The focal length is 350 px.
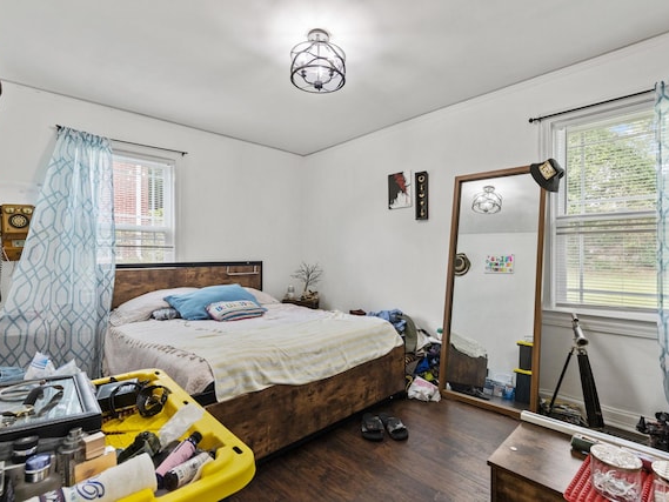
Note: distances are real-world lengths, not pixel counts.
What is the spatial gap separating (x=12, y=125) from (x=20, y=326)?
160 centimetres

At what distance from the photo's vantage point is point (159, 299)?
3.25 metres

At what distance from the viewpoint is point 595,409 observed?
221 cm

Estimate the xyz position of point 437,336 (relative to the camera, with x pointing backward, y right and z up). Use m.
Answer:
(-3.35, 0.99, -0.82)

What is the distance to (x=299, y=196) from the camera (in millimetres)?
4917

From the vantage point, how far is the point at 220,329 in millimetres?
2612

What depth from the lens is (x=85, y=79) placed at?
9.38 ft

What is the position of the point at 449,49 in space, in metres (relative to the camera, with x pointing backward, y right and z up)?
(-2.39, 0.79, 1.37)

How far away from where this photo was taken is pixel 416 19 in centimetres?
209

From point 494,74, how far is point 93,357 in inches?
158

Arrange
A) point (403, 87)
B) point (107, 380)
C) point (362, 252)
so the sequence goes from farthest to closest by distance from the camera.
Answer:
1. point (362, 252)
2. point (403, 87)
3. point (107, 380)

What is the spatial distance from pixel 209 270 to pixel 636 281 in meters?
3.78

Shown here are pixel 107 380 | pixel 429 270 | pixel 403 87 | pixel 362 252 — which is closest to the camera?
pixel 107 380

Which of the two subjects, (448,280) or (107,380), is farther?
(448,280)

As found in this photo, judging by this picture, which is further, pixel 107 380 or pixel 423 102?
pixel 423 102

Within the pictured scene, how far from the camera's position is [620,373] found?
2384 mm

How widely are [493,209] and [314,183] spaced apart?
249cm

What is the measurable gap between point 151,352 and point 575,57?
3.45 m

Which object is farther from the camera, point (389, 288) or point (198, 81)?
point (389, 288)

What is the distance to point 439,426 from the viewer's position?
242 centimetres

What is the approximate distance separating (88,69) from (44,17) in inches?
23.1

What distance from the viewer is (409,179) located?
3638 mm

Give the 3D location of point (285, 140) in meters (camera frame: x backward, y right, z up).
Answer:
(-4.30, -0.59, 1.33)
